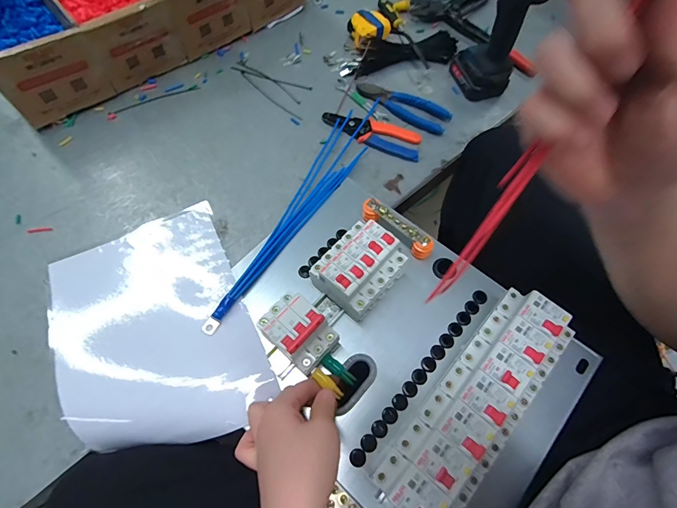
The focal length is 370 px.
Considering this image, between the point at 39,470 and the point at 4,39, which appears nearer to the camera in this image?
the point at 39,470

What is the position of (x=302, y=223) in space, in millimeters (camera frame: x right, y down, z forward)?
(-49, -43, 513)

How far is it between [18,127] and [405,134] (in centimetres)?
61.0

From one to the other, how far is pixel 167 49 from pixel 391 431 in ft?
2.162

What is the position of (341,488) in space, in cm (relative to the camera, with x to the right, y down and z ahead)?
(0.3, 23.1, 36.2)

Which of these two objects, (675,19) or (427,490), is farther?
(427,490)

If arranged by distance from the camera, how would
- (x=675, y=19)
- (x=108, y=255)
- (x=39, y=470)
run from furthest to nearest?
(x=108, y=255), (x=39, y=470), (x=675, y=19)

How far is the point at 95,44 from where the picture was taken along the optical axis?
52.7 cm

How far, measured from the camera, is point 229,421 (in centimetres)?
40.5

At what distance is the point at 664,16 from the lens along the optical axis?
0.171 meters

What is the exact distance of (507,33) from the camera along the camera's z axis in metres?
0.563

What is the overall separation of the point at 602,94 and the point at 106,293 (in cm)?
49.8

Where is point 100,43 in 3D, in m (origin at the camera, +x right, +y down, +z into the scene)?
(-0.343, -0.304, 0.532)

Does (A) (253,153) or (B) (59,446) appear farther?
(A) (253,153)

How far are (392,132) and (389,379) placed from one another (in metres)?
0.381

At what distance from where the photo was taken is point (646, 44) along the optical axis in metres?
0.178

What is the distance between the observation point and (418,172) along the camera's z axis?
57.4 cm

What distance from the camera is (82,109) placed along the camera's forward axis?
597 mm

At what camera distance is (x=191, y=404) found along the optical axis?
41.0cm

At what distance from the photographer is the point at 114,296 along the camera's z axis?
43.6cm

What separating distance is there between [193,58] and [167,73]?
0.053 metres

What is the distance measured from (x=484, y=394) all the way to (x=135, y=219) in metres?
0.492

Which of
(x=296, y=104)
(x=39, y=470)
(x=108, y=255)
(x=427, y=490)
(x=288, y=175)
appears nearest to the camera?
(x=427, y=490)
